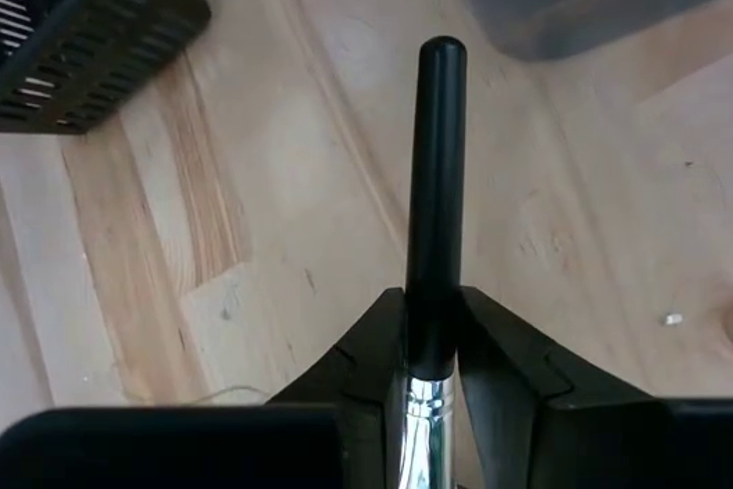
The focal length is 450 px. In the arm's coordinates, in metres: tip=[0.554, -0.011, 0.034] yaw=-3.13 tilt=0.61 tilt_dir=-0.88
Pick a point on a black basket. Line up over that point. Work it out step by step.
Black basket: at (60, 49)
Going straight down, the gripper lands at: (441, 316)
Error right in the image ≈ -0.134 m
Error up in the image ≈ 0.089 m
Image right, in the arm's axes = (cos(yaw), sin(yaw)) = (cos(-3.13), sin(-3.13)) = (-1.000, -0.012)
Image up, in the arm's axes = (-sin(yaw), cos(yaw)) = (0.012, -1.000)
Move = error right × image right + error up × image up = -0.134 × (-1.000, -0.012) + 0.089 × (0.012, -1.000) = (0.135, -0.087) m
New position = tip + move = (0.554, -0.011) + (0.135, -0.087) = (0.689, -0.098) m
Distance to move = √(0.135² + (-0.087)²) = 0.161 m
Lined up before moving (within 0.02 m)? 0.161 ≥ 0.02, so no
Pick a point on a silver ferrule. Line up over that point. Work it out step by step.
Silver ferrule: at (428, 428)
Going straight down, the gripper lands at: (441, 316)
Error right in the image ≈ -0.001 m
Error up in the image ≈ -0.025 m
Image right, in the arm's axes = (cos(yaw), sin(yaw)) = (cos(-3.13), sin(-3.13)) = (-1.000, -0.012)
Image up, in the arm's axes = (-sin(yaw), cos(yaw)) = (0.012, -1.000)
Move = error right × image right + error up × image up = -0.001 × (-1.000, -0.012) + (-0.025) × (0.012, -1.000) = (0.001, 0.025) m
New position = tip + move = (0.554, -0.011) + (0.001, 0.025) = (0.555, 0.014) m
Distance to move = √(0.001² + 0.025²) = 0.025 m
Lined up before moving (within 0.02 m)? 0.025 ≥ 0.02, so no
